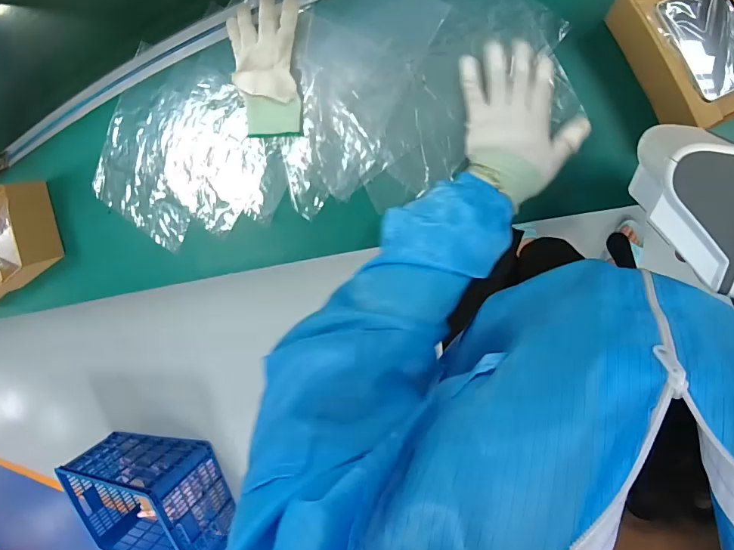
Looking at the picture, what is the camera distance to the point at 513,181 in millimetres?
413

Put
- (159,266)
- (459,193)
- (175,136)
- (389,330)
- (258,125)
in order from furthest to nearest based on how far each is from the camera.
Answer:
(159,266), (175,136), (258,125), (459,193), (389,330)

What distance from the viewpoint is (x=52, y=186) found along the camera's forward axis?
69.7cm

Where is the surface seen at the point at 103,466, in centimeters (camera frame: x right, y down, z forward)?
(-120.6, 87.5, 175.1)

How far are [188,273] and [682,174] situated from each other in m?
0.606

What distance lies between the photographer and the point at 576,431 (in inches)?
7.10

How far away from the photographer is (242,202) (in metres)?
0.568

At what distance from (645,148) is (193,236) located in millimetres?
548

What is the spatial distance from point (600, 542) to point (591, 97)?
44.0 centimetres

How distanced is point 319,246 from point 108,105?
0.424 meters

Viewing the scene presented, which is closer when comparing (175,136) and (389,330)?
(389,330)

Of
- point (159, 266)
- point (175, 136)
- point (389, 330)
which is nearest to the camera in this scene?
point (389, 330)

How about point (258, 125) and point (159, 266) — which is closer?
point (258, 125)

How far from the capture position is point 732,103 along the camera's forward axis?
0.979ft

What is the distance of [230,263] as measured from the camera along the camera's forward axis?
1.975 ft

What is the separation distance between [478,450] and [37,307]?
3.340 feet

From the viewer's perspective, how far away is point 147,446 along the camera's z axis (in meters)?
1.879

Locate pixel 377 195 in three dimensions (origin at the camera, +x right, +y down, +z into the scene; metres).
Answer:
(0.011, -0.088, 0.512)

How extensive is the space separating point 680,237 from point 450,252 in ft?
0.601

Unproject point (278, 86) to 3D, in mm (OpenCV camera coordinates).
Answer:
(-103, -218, 501)

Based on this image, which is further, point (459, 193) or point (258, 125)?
point (258, 125)

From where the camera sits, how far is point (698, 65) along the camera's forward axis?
179.0 centimetres

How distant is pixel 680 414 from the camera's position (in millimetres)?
155
